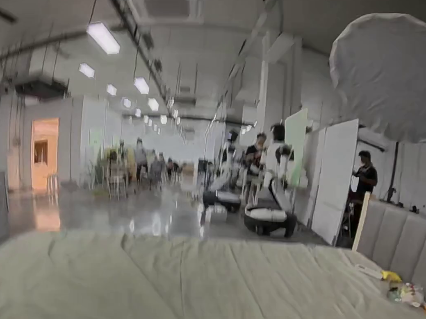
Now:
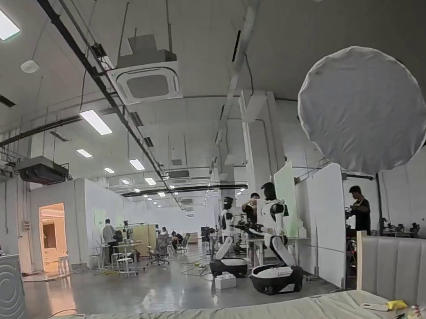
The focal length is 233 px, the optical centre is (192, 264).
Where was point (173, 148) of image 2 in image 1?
[183, 74]
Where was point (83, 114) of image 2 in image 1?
[91, 28]
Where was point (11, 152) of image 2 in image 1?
[8, 67]
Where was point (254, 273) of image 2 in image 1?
[247, 211]
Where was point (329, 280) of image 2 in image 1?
[321, 235]
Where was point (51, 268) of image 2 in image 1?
[39, 184]
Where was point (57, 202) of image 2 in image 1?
[52, 118]
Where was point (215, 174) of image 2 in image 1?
[223, 108]
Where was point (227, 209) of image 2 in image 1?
[230, 143]
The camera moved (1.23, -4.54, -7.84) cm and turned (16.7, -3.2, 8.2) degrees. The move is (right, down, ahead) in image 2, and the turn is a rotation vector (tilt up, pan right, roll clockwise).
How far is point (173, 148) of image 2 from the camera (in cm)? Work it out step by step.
Match in image 1: (183, 74)
Lens distortion: too large to triangulate
Estimated depth ≈ 777.7 cm
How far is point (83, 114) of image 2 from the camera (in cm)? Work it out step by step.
Match in image 1: (91, 28)
Lens distortion: too large to triangulate
Estimated depth ≈ 356.6 cm
